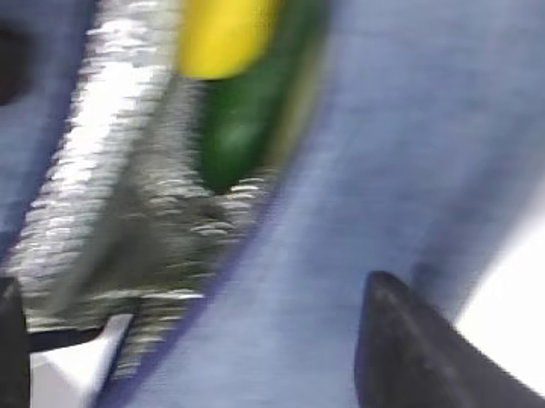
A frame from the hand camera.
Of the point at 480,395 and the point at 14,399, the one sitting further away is the point at 14,399.
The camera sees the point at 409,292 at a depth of 11 centimeters.
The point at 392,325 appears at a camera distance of 10 centimeters.
